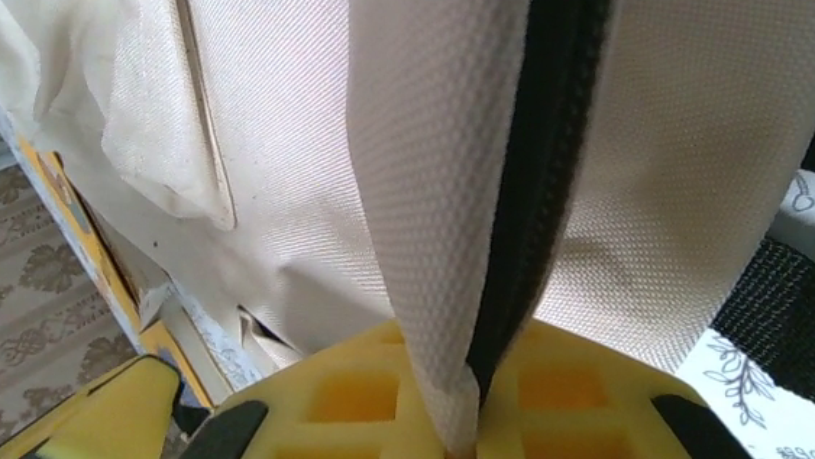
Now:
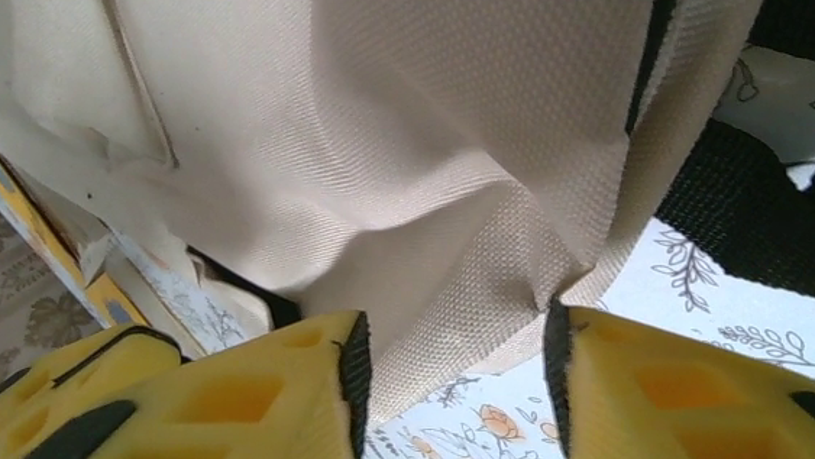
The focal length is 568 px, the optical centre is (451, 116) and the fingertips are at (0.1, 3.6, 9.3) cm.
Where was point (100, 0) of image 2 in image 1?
[189, 73]
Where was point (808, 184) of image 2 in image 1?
out of view
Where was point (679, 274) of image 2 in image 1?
[733, 383]
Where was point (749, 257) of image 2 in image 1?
[799, 372]
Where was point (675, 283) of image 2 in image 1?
[729, 392]
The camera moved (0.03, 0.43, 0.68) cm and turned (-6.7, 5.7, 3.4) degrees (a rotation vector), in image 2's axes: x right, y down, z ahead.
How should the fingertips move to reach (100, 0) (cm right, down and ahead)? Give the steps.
Same point in image 1: (189, 73)
Lens distortion: small, but the shift is too small to rely on once the turn is undone
Depth by eye ≈ 17.6 cm
Right of the camera ≈ -11.0 cm
Down from the camera ≈ -3.7 cm
From the fingertips = (right, down, depth) - fingertips = (-11.0, -3.7, 17.6) - (0.1, 3.6, 9.3) = (-11.1, -7.3, 8.3) cm
Between the fingers? no
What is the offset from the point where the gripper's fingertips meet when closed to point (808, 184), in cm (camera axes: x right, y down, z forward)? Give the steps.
Same point in image 1: out of view, so can't triangulate
Depth by eye ≈ 9.8 cm
Right of the camera = (x - centre x) × depth / focal length = (808 - 451) × 9.8 / 568 = 6.2 cm
Down from the camera = (y - centre y) × depth / focal length = (184 - 116) × 9.8 / 568 = 1.2 cm
From the fingertips = (right, down, depth) - fingertips = (6.2, 1.2, 9.8) - (0.1, 3.6, 9.3) = (6.1, -2.4, 0.5) cm
Between the fingers? no
